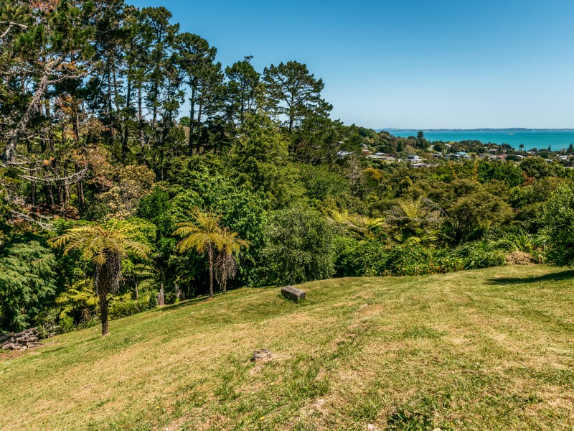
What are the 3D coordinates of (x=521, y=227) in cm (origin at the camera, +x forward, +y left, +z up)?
(2267, -1593, -80)

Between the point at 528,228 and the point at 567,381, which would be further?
the point at 528,228

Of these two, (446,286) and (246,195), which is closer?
(446,286)

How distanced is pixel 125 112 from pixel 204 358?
100ft

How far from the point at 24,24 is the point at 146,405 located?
64.6ft

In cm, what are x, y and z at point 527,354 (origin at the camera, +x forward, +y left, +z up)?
(589, -424, -244)

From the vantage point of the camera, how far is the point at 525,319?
7.57m

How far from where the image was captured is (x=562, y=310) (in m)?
7.75

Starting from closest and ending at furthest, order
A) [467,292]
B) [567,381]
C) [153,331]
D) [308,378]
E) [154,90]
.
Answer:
[567,381] → [308,378] → [467,292] → [153,331] → [154,90]

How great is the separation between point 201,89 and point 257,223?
23459 millimetres

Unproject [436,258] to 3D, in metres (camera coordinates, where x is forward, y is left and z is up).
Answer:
(17.92, -8.01, -2.29)

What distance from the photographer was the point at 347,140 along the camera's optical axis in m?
50.7

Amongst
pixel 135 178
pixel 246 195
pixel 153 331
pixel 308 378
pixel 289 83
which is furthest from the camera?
pixel 289 83

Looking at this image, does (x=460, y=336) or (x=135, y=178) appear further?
(x=135, y=178)

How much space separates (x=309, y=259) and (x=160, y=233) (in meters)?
12.5

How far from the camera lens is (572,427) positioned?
4.03 meters

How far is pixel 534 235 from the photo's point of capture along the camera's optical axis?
18.8 metres

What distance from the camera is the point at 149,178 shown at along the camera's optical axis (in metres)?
30.0

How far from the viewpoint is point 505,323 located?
745cm

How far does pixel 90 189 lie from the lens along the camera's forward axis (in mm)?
33094

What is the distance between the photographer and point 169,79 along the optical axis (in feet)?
119

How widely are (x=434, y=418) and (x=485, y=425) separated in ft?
1.98

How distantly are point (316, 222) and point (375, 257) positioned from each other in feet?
13.0
